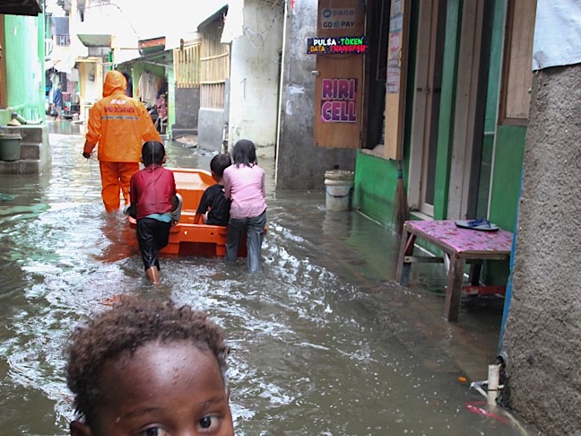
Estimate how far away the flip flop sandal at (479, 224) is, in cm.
615.6
